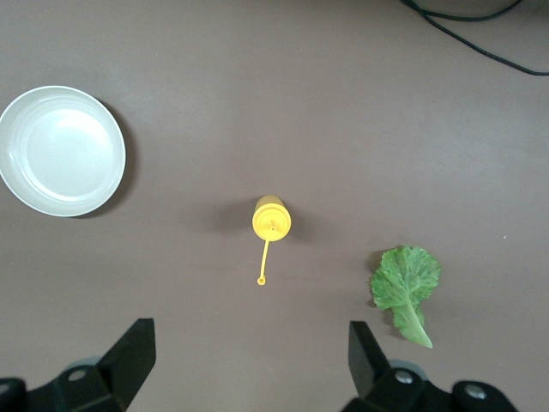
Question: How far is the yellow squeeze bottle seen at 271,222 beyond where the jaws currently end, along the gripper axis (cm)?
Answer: 23.9

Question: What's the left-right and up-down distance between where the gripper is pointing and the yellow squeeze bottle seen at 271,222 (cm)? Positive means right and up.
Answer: (+0.7, +1.4)

